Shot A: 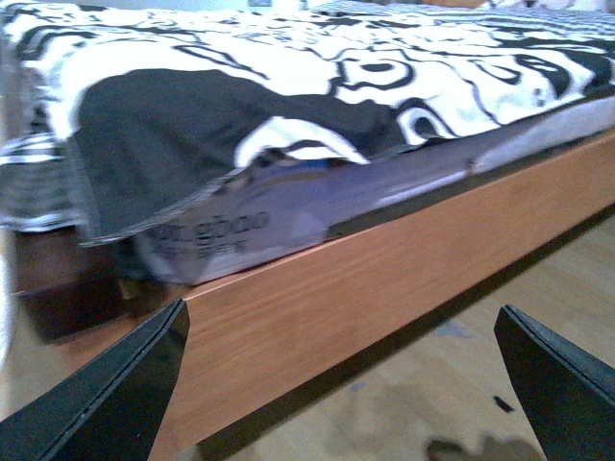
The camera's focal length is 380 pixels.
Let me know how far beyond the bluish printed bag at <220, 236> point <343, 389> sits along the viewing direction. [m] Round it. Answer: Roughly 0.39 m.
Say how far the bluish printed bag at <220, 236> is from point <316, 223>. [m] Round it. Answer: Approximately 0.08 m.
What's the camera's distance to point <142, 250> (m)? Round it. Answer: It's roughly 0.27 m from the lens.
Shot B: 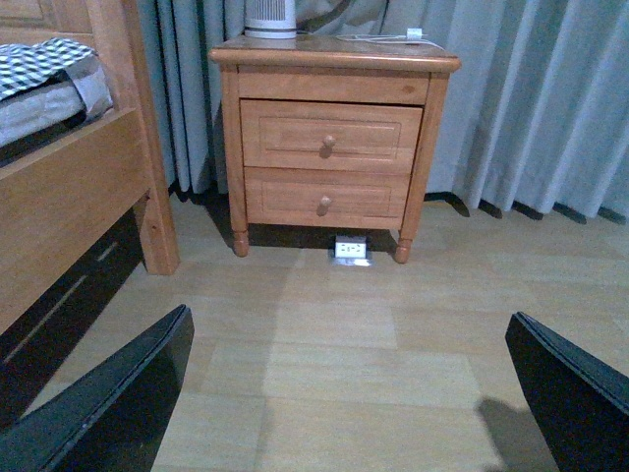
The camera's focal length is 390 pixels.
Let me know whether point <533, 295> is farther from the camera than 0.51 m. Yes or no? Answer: Yes
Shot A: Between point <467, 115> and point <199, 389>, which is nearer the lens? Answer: The nearer one is point <199, 389>.
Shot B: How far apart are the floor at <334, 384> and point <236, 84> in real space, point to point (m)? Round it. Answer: The distance is about 0.61 m.
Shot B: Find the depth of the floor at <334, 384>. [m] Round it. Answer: Its depth is about 0.68 m.
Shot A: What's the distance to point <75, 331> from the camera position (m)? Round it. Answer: It's 0.24 m away.
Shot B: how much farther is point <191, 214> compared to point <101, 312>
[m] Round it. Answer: I'd say 0.40 m.
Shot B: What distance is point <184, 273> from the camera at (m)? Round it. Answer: Point <184, 273> sits about 0.94 m away.
